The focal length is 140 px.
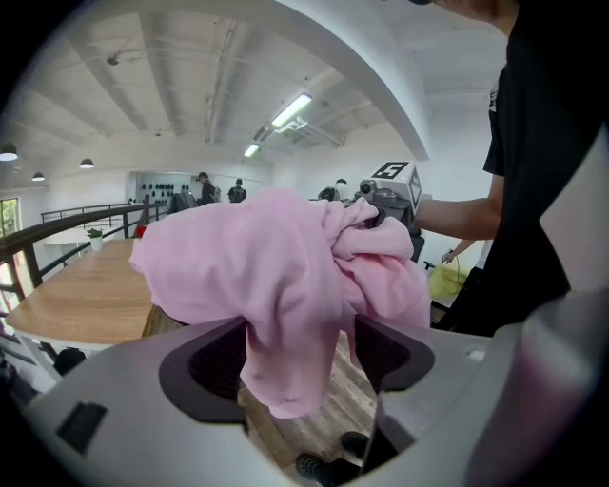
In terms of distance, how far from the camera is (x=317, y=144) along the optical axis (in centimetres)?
344.4

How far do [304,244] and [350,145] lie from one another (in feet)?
11.61

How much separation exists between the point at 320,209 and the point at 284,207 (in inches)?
1.28

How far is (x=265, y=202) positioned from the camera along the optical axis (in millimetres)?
126

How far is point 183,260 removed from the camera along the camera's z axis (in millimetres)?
76

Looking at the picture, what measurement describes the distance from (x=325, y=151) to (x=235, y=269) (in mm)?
3976

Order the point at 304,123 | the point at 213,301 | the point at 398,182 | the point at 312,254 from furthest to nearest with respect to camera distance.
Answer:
the point at 304,123 > the point at 398,182 > the point at 312,254 > the point at 213,301

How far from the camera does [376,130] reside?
2.22 metres

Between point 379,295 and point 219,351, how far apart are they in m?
0.11

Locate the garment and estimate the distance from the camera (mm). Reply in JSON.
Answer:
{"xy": [277, 284], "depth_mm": 87}

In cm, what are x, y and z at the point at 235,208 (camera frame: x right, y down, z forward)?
(-6.2, -3.1, 12.0)

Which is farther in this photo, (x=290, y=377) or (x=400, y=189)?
(x=400, y=189)

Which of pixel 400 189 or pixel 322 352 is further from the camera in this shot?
pixel 400 189

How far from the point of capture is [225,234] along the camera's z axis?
0.309ft

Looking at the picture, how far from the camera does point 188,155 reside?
139.70 inches

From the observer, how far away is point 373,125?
224.5 cm

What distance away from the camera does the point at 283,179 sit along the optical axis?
4.74 meters

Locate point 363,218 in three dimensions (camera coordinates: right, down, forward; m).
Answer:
(0.060, -0.025, 0.137)
